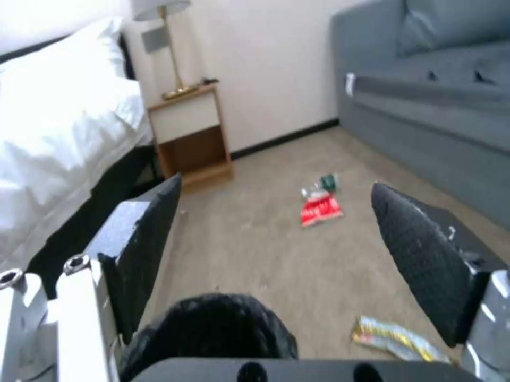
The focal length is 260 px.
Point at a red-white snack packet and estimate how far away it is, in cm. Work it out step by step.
Position in the image: (323, 208)
Edges: (301, 215), (338, 204)
Size in pixels = sqrt((338 - 301)^2 + (215 - 204)^2) = 39 px
Real size ≈ 15.6 cm
Depth = focal length * real size / size in pixels = 260 * 15.6 / 39 = 104.0 cm
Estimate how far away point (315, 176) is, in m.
1.396
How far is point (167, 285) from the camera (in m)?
0.975
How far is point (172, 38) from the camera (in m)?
1.705
